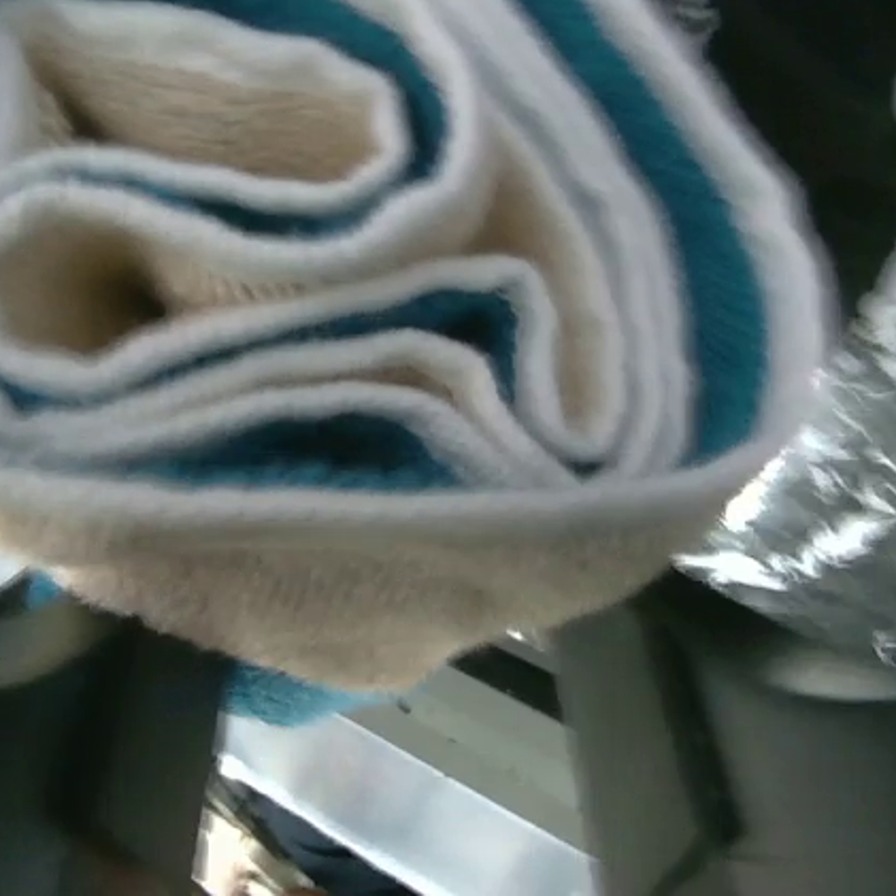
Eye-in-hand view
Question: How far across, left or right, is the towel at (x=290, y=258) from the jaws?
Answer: About 8 mm to the left.

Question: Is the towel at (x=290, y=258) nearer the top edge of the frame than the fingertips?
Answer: Yes.

